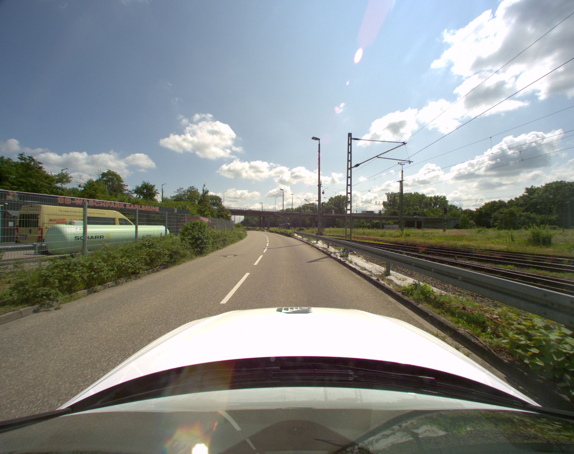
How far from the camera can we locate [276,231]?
162 ft

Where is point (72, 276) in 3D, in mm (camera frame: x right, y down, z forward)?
(-4986, 1136, 4893)

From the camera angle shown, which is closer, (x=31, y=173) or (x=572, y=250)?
(x=572, y=250)

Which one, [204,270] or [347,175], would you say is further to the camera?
[347,175]

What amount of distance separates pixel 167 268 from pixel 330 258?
22.8ft

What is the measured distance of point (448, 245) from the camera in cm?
1945

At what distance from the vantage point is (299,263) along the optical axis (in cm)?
888

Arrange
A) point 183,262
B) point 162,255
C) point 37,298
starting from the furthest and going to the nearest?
point 183,262, point 162,255, point 37,298

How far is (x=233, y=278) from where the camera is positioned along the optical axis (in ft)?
21.1

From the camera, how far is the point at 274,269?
7.56 meters

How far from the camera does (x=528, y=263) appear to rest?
953 cm

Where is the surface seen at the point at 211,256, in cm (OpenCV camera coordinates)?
(-428, 163, 1156)

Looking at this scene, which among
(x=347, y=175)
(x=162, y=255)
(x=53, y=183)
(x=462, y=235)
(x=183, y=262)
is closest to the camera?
(x=162, y=255)

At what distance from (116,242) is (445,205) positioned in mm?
49961

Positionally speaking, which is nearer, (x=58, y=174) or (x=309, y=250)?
(x=309, y=250)

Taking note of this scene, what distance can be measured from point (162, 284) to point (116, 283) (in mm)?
1379

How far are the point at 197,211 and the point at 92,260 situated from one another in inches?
2563

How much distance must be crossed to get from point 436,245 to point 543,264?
32.1 ft

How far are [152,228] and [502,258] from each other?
1971 cm

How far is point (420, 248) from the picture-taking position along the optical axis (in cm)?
1654

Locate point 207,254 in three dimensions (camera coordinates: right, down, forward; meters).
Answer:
(-4.73, 1.62, 12.23)

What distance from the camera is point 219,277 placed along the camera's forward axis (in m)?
6.52

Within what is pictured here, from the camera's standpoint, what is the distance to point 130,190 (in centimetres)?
7647
